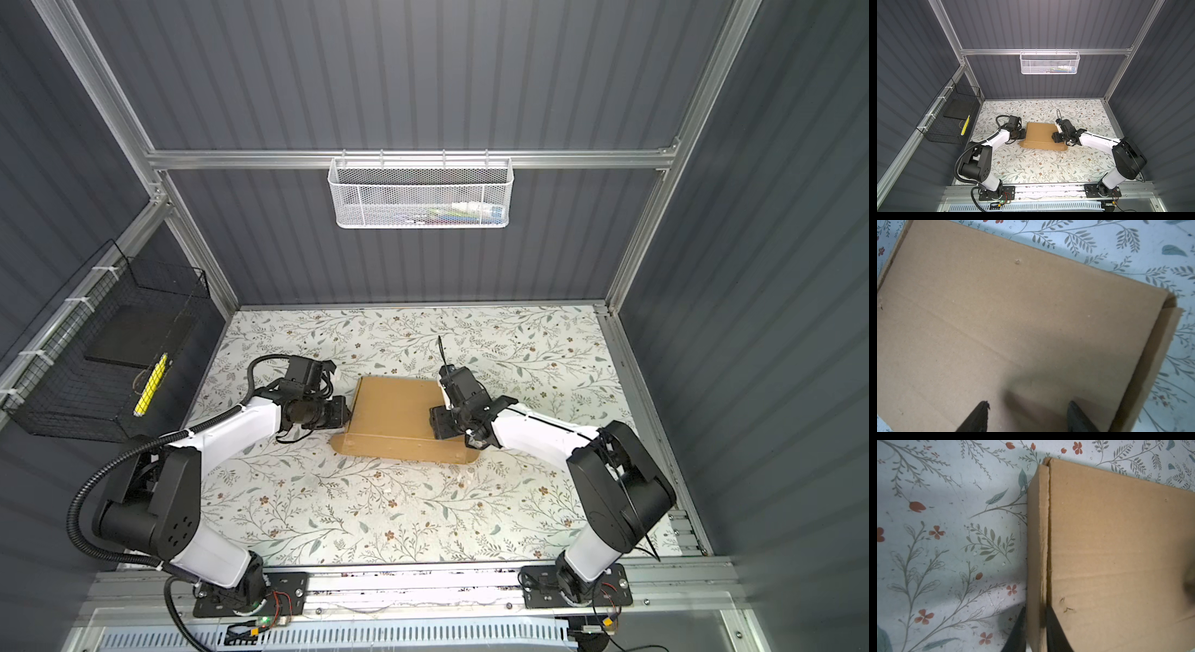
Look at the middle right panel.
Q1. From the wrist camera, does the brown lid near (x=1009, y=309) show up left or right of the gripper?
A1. left

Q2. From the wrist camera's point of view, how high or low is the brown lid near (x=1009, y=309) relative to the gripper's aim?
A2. 5.1 centimeters up

